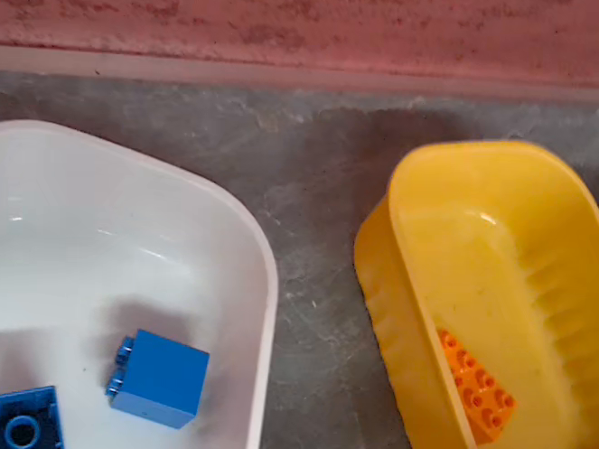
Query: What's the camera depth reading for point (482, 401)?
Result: 14.5 inches
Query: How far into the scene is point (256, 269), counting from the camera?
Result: 11.9 inches
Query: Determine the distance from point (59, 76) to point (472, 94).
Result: 13.0 inches
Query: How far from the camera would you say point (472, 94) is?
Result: 21.2 inches
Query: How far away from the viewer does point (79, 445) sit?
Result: 11.1 inches
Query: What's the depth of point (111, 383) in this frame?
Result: 11.0 inches
